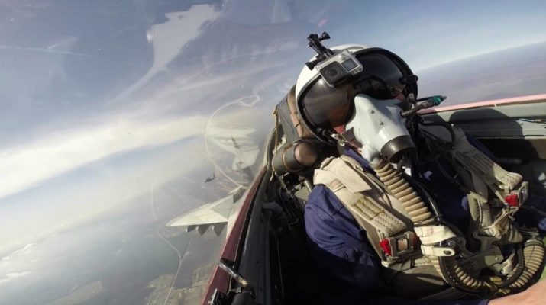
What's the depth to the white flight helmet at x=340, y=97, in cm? The white flight helmet at x=340, y=97 sits about 67.6cm away.
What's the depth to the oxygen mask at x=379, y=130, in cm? The oxygen mask at x=379, y=130 sits about 59.6cm away.
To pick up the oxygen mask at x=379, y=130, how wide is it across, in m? Maybe 0.120m.
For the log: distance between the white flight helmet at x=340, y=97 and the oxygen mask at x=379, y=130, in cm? Just about 12.5cm.
